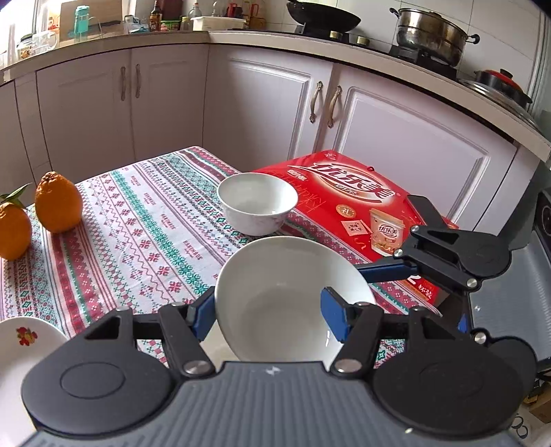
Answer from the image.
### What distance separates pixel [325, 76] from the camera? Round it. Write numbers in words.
sixty-eight centimetres

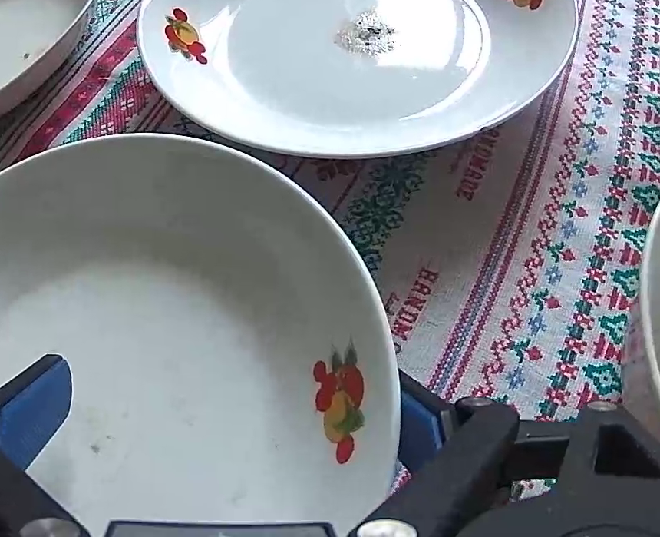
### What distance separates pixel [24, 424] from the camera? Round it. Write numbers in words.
ten centimetres

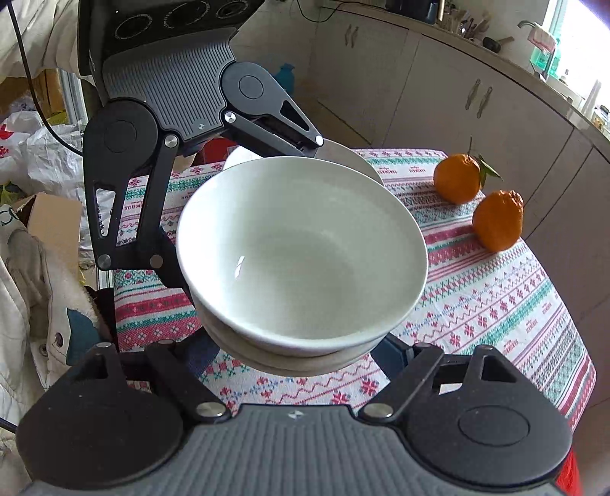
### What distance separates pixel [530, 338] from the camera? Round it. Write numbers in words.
twenty-seven centimetres

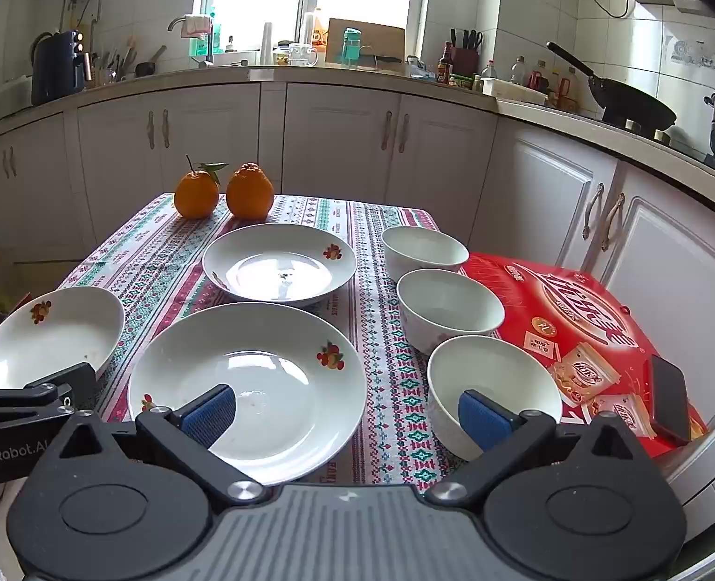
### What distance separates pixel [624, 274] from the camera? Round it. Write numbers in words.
sixty centimetres

